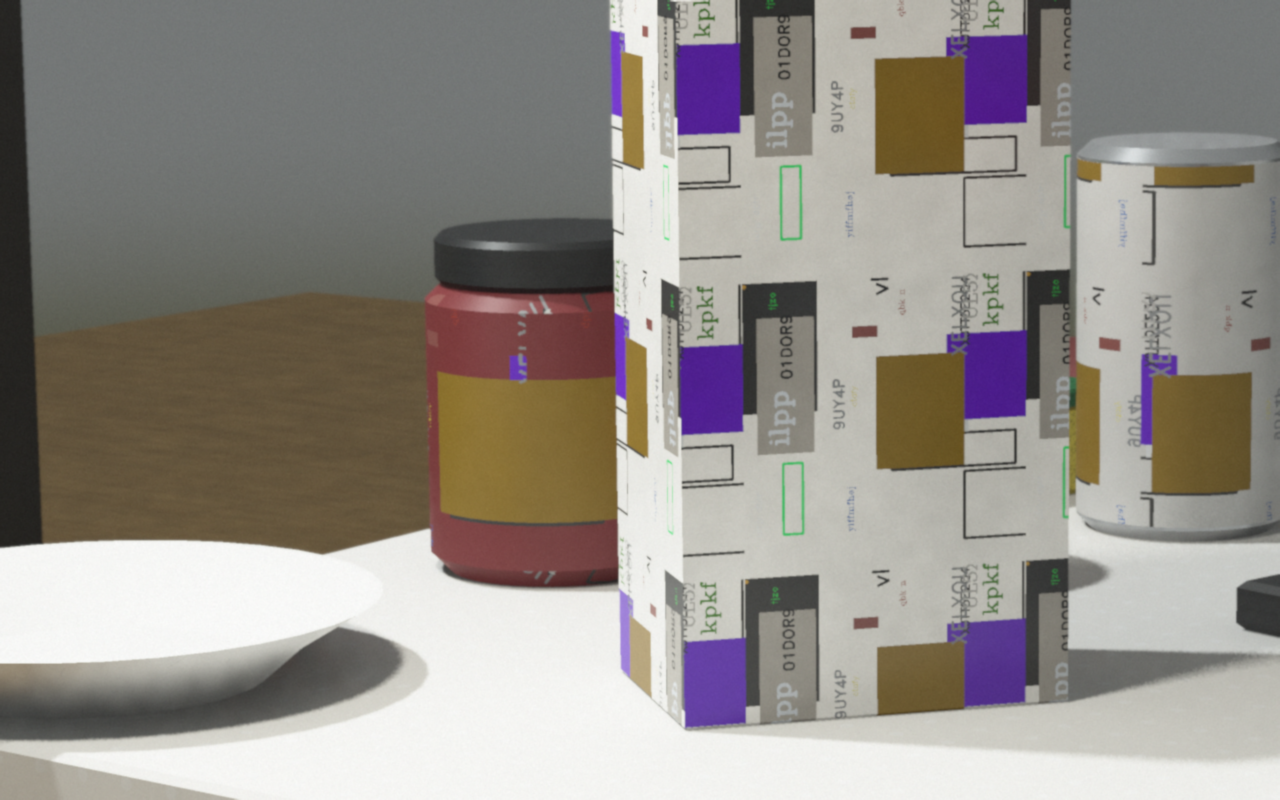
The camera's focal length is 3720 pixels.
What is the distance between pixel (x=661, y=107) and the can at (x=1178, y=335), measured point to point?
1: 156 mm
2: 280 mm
2: 280 mm
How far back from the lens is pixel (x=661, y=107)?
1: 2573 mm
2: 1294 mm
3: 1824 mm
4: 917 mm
4: 917 mm
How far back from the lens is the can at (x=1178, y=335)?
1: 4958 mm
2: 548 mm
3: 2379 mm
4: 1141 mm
4: 1141 mm
